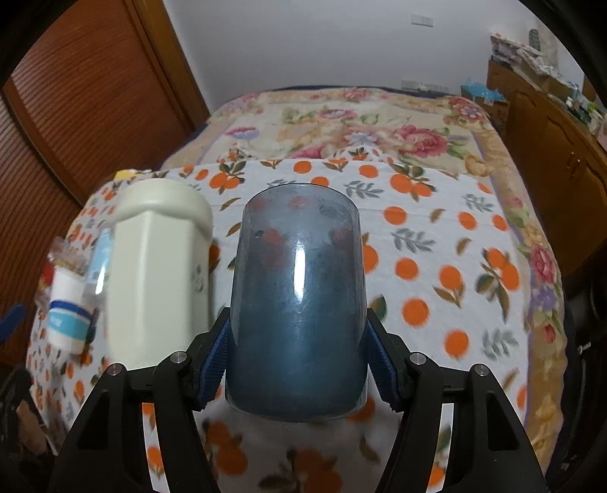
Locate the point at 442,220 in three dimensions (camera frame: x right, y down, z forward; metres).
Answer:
(0.130, -0.028, 0.179)

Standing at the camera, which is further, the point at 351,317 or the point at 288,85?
the point at 288,85

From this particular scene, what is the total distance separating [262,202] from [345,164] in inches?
6.34

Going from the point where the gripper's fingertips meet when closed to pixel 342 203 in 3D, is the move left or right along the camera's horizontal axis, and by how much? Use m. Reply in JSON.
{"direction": "right", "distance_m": 0.021}

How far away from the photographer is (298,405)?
7.3 cm

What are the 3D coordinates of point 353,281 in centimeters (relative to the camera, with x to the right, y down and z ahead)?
(2.5, 1.3, 10.0)

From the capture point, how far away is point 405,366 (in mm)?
71

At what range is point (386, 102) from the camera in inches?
33.02

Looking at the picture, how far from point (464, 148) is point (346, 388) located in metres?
0.87

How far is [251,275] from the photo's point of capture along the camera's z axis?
0.321ft

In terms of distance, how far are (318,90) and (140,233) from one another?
122.5cm

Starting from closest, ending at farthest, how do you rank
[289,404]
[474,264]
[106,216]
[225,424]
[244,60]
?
[289,404], [225,424], [474,264], [106,216], [244,60]

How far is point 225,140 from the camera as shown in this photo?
80.2cm

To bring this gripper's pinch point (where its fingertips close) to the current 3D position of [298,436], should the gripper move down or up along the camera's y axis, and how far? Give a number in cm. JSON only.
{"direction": "down", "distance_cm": 8.3}

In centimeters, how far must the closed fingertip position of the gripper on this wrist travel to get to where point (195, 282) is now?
6.8

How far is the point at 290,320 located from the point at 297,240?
3.3cm

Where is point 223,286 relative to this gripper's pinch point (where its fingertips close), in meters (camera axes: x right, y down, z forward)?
(-0.061, -0.007, 0.055)

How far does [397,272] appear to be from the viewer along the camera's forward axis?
16.4cm

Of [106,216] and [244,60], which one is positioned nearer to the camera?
[106,216]

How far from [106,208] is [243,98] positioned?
42.29 inches

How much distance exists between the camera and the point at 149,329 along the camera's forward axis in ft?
0.33

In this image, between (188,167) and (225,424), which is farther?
(188,167)

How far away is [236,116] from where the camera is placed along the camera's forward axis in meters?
0.93

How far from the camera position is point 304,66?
58.08 inches

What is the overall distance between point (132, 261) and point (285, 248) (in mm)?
96

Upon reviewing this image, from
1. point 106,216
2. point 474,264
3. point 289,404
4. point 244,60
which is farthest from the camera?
point 244,60

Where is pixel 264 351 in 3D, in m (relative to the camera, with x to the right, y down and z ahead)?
(-0.012, 0.038, 0.083)
